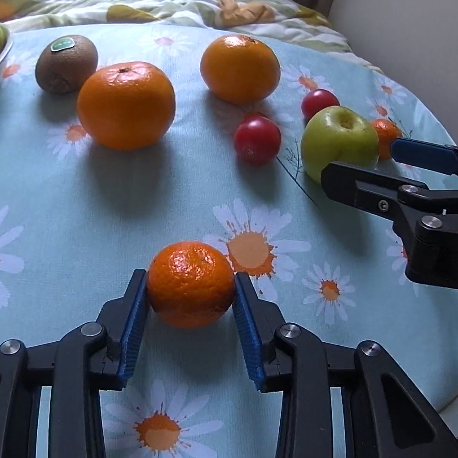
If the kiwi slid sideways at a constant speed, which way, left or right, would get it out of the photo later?
[A] left
[B] right
Answer: B
If the robot grabbed the small red fruit at (257, 136) when it meant to grab the kiwi, did it err to the left or right?
[A] right
[B] left
Answer: A
